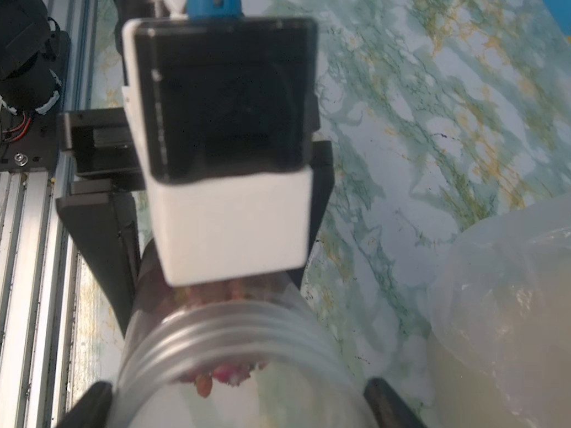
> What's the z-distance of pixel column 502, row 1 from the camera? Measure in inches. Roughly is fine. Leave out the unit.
26
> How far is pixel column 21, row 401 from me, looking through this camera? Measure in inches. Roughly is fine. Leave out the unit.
12
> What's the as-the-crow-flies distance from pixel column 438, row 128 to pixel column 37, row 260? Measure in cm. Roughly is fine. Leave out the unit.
51
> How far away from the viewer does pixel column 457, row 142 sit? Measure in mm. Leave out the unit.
520
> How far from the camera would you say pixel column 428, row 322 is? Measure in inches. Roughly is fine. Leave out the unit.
17
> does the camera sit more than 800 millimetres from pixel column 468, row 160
nope
